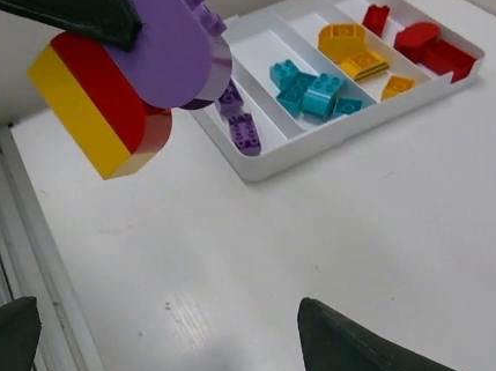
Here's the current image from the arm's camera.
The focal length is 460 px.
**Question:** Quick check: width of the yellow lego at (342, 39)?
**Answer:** I'd say 6.0 centimeters.

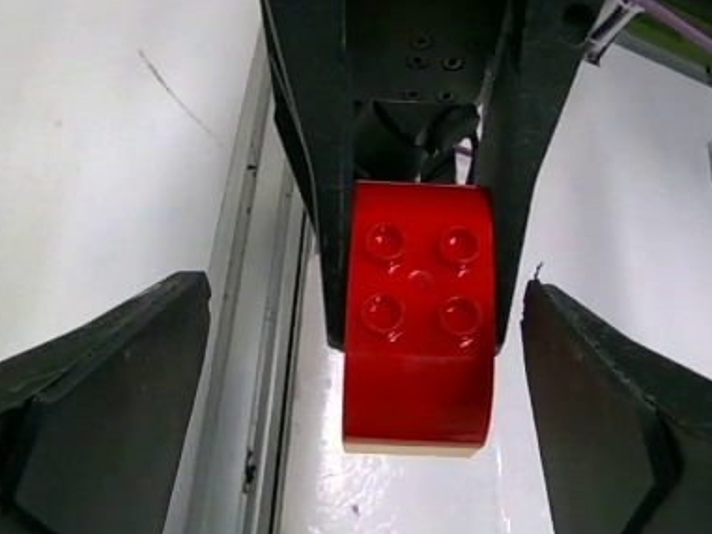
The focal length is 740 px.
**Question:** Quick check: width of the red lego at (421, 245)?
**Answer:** I'd say 3.1 centimeters.

